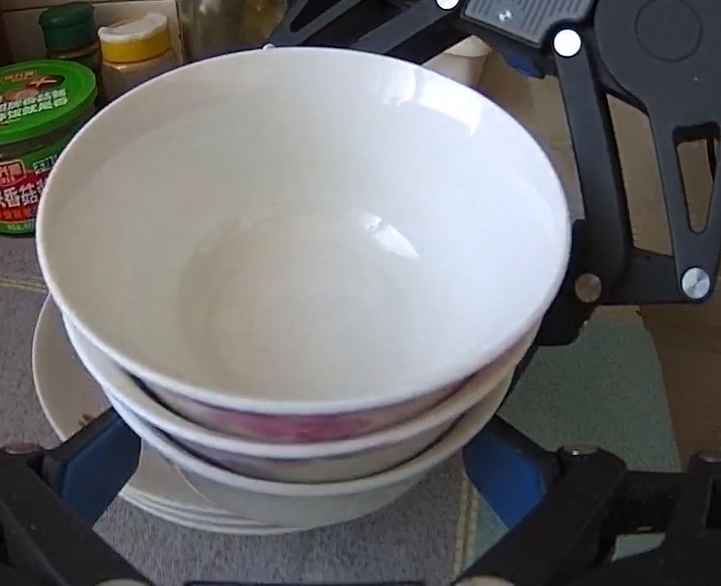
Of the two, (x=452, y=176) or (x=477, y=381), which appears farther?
(x=452, y=176)

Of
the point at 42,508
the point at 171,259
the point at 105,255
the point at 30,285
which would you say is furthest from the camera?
the point at 30,285

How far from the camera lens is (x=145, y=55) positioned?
35.7 centimetres

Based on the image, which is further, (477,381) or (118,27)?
(118,27)

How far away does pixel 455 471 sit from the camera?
23.9 cm

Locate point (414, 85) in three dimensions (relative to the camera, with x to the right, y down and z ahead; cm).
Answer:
(1.4, -5.2, 15.0)

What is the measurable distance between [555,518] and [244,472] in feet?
0.173

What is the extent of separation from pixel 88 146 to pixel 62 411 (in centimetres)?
12.3

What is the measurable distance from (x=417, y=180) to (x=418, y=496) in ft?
0.429

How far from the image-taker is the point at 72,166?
0.121 metres

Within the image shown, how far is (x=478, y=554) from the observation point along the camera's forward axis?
21.4cm

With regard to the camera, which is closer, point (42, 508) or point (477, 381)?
point (42, 508)

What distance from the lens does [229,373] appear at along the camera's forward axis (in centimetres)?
13.7

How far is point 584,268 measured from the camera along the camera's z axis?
0.144 meters

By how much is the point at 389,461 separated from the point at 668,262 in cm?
8.3

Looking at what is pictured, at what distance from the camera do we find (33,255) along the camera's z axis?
330mm

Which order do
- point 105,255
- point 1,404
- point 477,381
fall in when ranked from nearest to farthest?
point 477,381, point 105,255, point 1,404

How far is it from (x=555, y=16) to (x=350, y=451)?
12.0cm

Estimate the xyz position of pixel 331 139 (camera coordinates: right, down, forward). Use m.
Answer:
(-0.007, -0.040, 0.159)

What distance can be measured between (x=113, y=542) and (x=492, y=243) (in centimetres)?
17.6

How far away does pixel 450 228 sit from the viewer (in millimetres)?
154

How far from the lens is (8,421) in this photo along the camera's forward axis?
24.5 centimetres

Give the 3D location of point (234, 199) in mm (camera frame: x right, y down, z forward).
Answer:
(-33, -24, 159)
